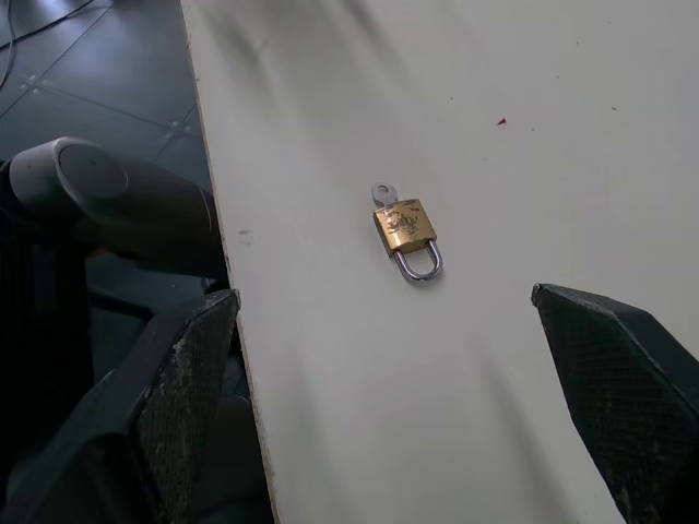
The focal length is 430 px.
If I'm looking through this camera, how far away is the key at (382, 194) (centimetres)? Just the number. 21.9
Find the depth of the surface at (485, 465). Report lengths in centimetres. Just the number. 16.2
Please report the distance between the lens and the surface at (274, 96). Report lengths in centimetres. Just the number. 25.4
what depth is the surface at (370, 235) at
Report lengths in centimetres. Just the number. 21.1
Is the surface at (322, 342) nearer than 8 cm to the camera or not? no
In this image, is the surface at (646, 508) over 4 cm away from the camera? yes
